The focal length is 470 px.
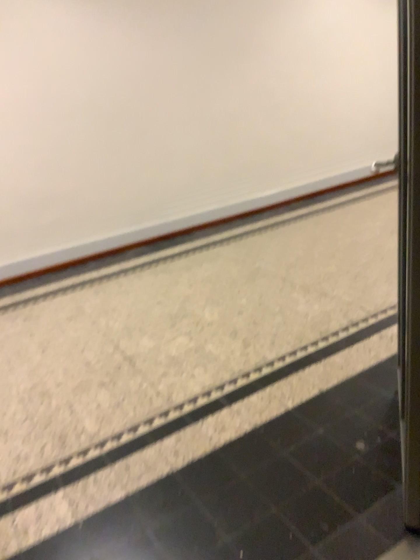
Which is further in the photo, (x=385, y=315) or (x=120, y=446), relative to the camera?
(x=385, y=315)

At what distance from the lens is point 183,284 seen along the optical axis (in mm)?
3898

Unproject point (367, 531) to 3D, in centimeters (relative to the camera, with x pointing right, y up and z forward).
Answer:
(52, -84, 154)

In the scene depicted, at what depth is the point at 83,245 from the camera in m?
4.80

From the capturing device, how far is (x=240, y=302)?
338cm

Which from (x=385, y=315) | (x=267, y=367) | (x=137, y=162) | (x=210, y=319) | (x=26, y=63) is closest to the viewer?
(x=267, y=367)

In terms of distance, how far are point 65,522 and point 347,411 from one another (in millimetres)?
1226

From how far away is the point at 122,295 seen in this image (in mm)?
3859

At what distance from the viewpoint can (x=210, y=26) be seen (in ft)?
16.3

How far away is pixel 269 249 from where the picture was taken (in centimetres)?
453

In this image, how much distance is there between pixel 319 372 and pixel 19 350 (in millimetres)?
1929

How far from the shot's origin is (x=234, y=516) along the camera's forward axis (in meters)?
1.67

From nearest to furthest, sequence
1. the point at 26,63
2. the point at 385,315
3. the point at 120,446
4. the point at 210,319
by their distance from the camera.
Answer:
1. the point at 120,446
2. the point at 385,315
3. the point at 210,319
4. the point at 26,63

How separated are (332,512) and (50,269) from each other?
3719 millimetres

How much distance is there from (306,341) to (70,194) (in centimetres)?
296

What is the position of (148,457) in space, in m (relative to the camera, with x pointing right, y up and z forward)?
(-0.25, -0.76, 1.95)

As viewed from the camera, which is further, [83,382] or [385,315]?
[385,315]

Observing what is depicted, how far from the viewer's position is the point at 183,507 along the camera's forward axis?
171cm

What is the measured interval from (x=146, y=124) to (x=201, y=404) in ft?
11.2

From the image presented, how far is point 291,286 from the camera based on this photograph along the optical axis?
139 inches

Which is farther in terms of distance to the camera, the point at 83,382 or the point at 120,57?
the point at 120,57

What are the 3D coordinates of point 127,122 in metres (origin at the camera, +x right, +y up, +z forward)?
(-0.83, 1.52, 4.75)

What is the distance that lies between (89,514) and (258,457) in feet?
2.22
